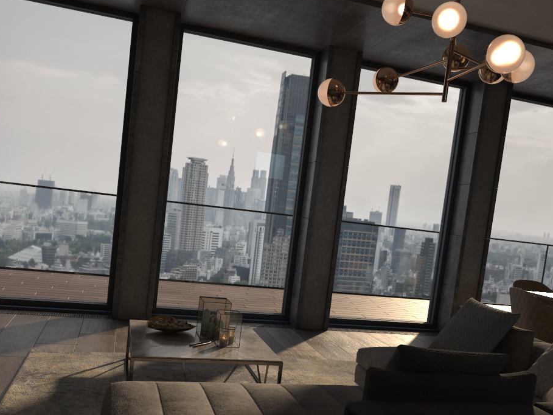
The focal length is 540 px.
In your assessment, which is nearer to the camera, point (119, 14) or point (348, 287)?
point (119, 14)

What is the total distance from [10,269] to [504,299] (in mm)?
5774

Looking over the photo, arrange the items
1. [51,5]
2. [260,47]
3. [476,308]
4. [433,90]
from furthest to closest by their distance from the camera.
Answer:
[433,90], [260,47], [51,5], [476,308]

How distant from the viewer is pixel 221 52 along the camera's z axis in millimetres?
5730

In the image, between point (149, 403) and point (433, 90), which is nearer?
point (149, 403)

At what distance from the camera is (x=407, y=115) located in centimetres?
634

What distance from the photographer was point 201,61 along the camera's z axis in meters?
5.68

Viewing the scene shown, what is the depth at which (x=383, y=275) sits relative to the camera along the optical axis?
6.33 meters

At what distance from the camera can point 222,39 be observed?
5.73 metres

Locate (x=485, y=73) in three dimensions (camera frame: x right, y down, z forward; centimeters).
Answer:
(141, -90, 373)

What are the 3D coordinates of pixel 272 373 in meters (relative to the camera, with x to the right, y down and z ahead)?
(-0.03, 1.26, 3.99)

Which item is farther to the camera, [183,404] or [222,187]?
[222,187]

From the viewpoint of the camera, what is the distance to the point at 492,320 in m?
3.49

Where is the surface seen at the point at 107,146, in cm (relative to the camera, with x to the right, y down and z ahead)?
(-169, -60, 544)

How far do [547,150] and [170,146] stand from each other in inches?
185

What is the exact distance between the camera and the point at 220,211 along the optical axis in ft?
18.9

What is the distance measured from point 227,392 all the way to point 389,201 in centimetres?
427

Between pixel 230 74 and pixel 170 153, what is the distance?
105cm

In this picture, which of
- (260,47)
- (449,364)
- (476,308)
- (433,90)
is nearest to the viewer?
(449,364)

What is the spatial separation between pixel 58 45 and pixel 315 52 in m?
2.60

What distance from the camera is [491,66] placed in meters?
2.84

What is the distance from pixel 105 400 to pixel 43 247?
3306mm

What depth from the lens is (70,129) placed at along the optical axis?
210 inches
